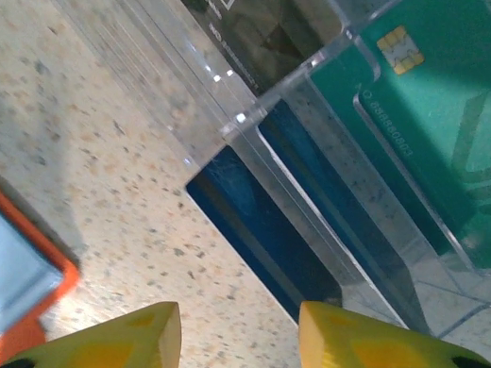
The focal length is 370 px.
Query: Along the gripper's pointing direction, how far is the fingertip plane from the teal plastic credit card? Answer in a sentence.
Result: Ignoring sideways offset, the teal plastic credit card is ahead of the fingertips along the approach axis by 2.9 cm.
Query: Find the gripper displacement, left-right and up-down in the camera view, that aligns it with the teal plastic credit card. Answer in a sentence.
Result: The gripper is lined up with the teal plastic credit card once it moves 5.2 cm to the right and 4.9 cm up.
